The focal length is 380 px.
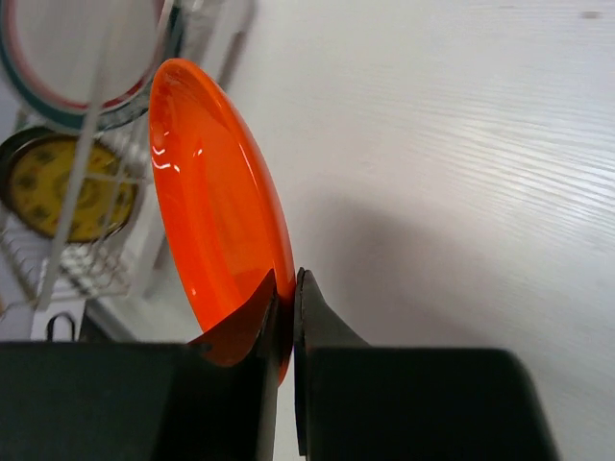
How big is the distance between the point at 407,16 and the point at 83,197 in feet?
1.468

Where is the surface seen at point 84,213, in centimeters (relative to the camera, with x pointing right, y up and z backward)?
(-30.4, 3.1, -50.7)

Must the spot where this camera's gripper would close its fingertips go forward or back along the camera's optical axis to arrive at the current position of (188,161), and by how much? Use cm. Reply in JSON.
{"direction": "forward", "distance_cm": 6.4}

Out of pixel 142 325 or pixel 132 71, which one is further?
pixel 142 325

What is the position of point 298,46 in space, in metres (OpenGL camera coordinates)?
(-0.010, 0.198, -0.390)

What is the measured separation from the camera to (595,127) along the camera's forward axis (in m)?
0.246

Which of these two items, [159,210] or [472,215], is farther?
[159,210]

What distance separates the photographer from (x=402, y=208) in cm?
32.4

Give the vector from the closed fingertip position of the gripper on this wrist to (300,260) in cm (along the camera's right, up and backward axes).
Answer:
(-0.1, -0.8, -23.5)

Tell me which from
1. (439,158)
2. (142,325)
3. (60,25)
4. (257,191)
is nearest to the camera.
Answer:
(257,191)

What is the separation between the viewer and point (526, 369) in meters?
0.267

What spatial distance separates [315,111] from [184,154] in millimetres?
197

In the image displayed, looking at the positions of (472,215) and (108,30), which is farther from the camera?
(108,30)

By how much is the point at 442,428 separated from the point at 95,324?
0.718 metres

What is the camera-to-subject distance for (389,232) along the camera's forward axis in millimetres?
330

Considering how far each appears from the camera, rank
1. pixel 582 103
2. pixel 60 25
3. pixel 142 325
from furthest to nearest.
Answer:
pixel 142 325 > pixel 60 25 > pixel 582 103

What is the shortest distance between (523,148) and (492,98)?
4.6 cm

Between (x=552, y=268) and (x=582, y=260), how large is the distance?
0.018 meters

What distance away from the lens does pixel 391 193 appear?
12.95 inches

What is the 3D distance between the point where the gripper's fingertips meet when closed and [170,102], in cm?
11.5

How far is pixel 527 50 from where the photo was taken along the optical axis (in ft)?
0.885

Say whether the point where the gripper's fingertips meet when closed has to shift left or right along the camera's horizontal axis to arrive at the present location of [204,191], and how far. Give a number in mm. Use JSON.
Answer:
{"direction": "left", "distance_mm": 53}

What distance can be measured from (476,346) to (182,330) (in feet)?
1.189

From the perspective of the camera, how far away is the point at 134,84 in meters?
0.414

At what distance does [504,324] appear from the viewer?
27.6cm

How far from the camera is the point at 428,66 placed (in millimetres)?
311

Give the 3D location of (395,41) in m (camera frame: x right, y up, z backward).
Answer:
(0.077, 0.171, -0.328)
